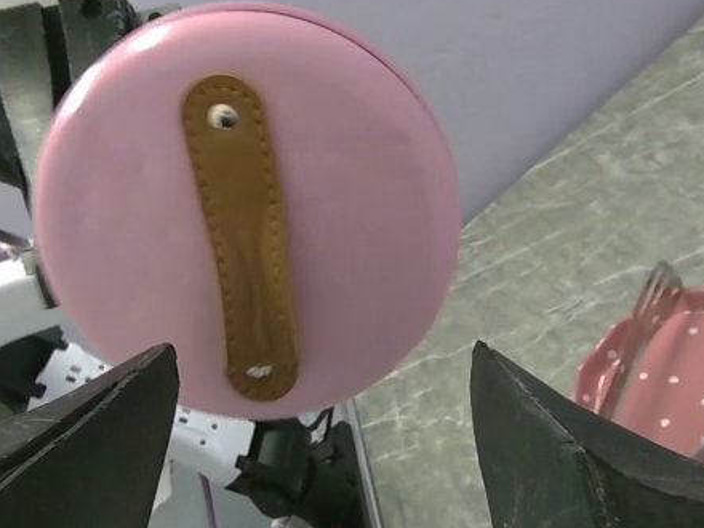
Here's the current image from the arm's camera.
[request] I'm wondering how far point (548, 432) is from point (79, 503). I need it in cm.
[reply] The distance separating point (79, 503) and point (548, 432) is roughly 7.2 centimetres.
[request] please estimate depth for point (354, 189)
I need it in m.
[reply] The estimated depth of point (354, 189) from the camera is 0.155 metres.
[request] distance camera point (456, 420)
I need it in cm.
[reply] In camera coordinates, point (456, 420) has a depth of 63.4 centimetres.
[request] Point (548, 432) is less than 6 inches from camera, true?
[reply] yes
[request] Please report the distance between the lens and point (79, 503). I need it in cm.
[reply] The estimated depth of point (79, 503) from the camera is 9.5 centimetres.
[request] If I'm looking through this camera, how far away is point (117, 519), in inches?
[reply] The depth of point (117, 519) is 4.4 inches.
